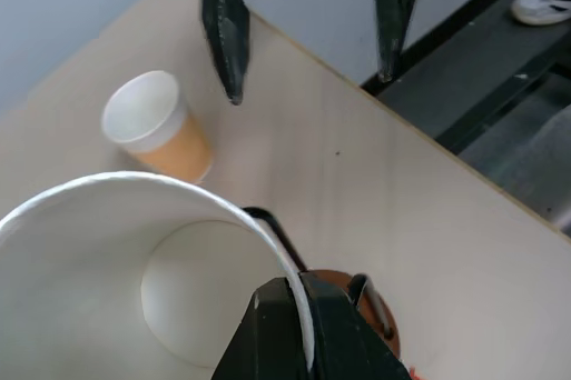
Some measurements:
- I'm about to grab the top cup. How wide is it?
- Approx. 5.8 cm.
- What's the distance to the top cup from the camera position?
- Approx. 32.1 cm.
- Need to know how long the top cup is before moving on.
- Approx. 9.3 cm.
